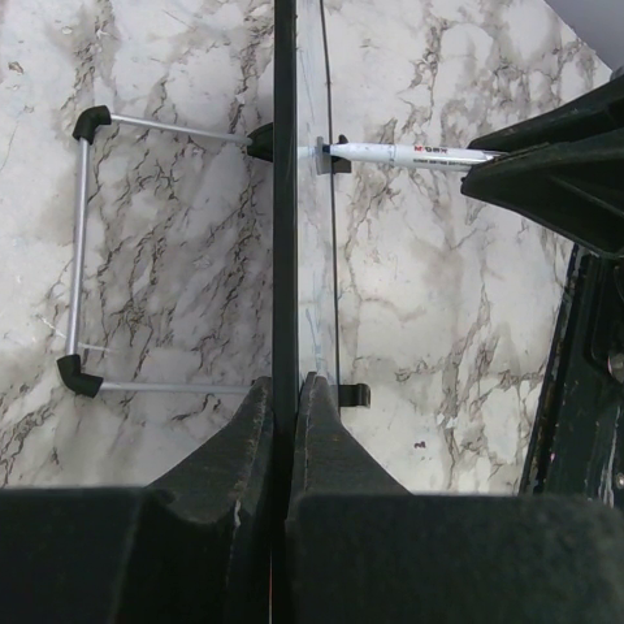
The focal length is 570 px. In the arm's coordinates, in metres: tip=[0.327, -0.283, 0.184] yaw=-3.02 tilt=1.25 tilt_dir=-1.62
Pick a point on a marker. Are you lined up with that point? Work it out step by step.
Marker: pixel (415, 156)
Where the gripper would land if lowered straight down: (156, 451)
Error right in the picture: about 0.077 m
Error up in the picture: about 0.120 m
Picture right, in the arm's axes = (cos(yaw), sin(yaw)) = (cos(-3.02), sin(-3.02)) = (-0.993, -0.121)
Picture up, in the arm's axes = (-sin(yaw), cos(yaw)) = (0.121, -0.993)
Move = error right * picture right + error up * picture up = 0.077 * (-0.993, -0.121) + 0.120 * (0.121, -0.993) = (-0.062, -0.128) m
Goal = tip + move = (0.327, -0.283) + (-0.062, -0.128) = (0.265, -0.411) m
Length of the move = sqrt((-0.062)^2 + (-0.128)^2) = 0.142 m
Lined up (within 0.02 m)? 0.142 >= 0.02, so no
